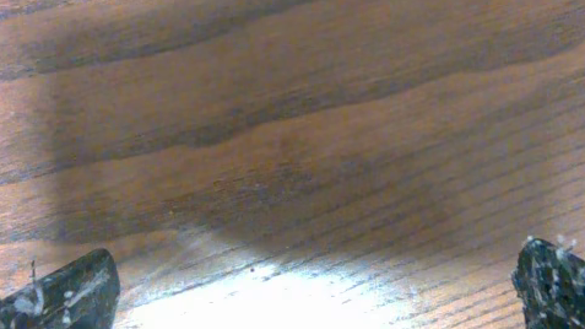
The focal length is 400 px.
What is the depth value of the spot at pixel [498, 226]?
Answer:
Looks like 11.5 centimeters.
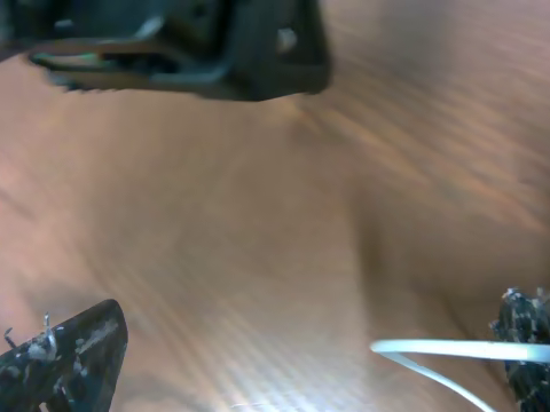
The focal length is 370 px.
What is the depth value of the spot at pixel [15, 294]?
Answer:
Looks like 29.3 centimeters.
